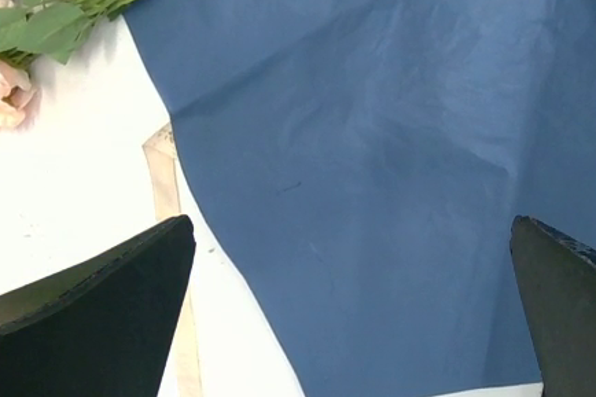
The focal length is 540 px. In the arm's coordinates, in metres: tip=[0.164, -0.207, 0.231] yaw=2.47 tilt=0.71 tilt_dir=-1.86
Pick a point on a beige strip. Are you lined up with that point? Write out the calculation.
Beige strip: at (158, 150)
Spot straight below the gripper: (459, 119)
Gap right in the image ≈ -0.240 m
Gap up in the image ≈ -0.035 m
Image right, in the arm's axes = (cos(yaw), sin(yaw)) = (cos(2.47), sin(2.47)) = (-0.783, 0.622)
Image up, in the arm's axes = (-sin(yaw), cos(yaw)) = (-0.622, -0.783)
Move = gap right · image right + gap up · image up = -0.240 · (-0.783, 0.622) + (-0.035) · (-0.622, -0.783) = (0.210, -0.122) m
Goal = tip + move = (0.164, -0.207) + (0.210, -0.122) = (0.374, -0.329) m
Length of the move = √(0.210² + (-0.122)²) = 0.243 m
Lined up (within 0.02 m)? 0.243 ≥ 0.02, so no
